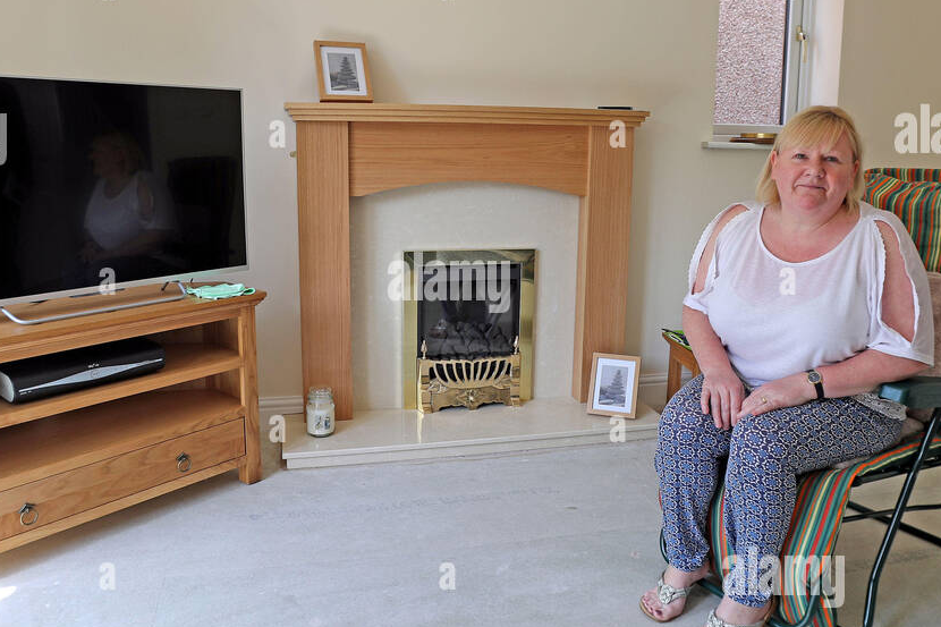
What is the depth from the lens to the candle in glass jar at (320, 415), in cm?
289.5
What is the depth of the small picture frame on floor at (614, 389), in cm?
320.7
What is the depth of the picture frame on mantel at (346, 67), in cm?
292.6
